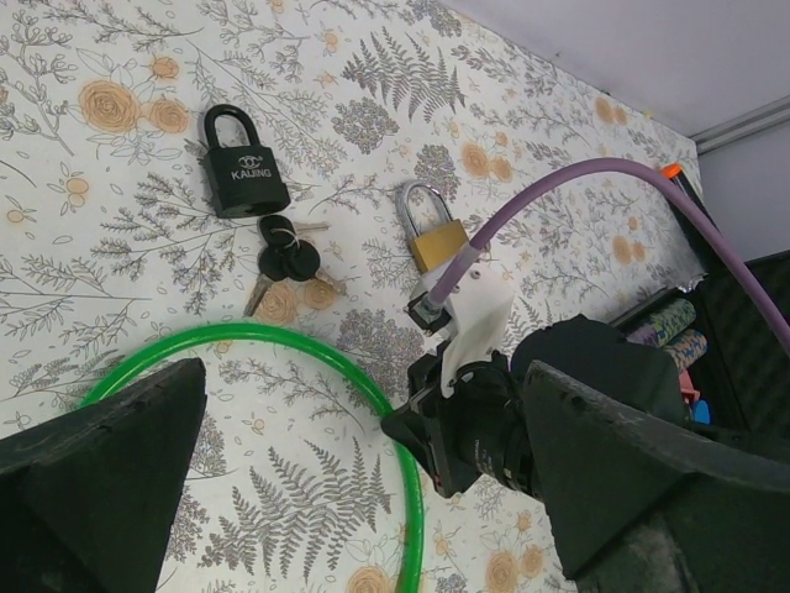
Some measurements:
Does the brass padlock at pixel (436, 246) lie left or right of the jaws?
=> Should be right.
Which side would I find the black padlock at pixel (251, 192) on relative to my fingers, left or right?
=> Left, I think.
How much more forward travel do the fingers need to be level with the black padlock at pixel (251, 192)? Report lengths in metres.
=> 0.231m or so.
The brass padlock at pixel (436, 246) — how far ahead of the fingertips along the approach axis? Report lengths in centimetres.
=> Still 27.8cm.
